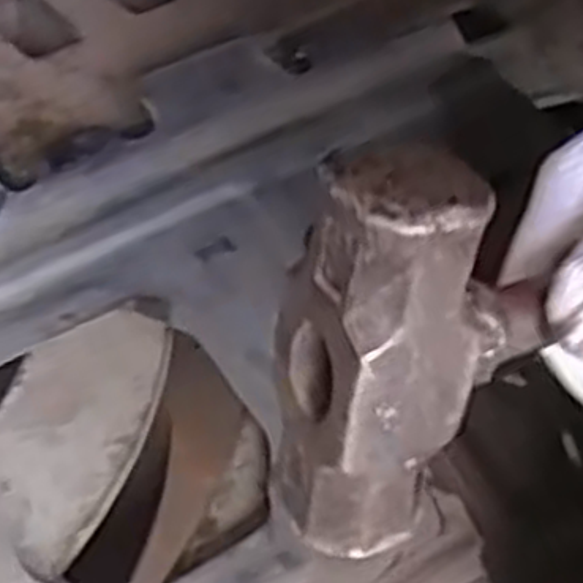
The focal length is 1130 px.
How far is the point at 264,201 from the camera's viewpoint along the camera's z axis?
68.7 cm

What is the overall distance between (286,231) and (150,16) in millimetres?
301

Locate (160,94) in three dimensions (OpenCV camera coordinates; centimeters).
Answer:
(-8.5, -12.8, 71.9)

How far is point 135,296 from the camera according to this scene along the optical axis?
63.0 centimetres

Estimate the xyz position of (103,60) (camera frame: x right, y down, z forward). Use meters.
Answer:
(-0.144, -0.176, 0.841)

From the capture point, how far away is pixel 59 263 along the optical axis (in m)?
0.64

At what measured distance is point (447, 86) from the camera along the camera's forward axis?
2.542 ft

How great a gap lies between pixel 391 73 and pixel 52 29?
30.4 cm

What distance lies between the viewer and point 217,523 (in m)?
0.58

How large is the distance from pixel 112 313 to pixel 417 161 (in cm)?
37.3

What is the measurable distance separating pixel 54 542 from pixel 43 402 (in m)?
0.08

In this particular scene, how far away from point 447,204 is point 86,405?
1.254 ft

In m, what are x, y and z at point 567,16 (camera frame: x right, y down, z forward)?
(0.225, -0.223, 0.902)

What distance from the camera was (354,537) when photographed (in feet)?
1.11

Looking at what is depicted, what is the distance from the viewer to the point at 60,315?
61.4 cm

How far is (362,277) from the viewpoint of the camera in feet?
0.94

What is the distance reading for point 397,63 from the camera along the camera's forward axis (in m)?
0.78
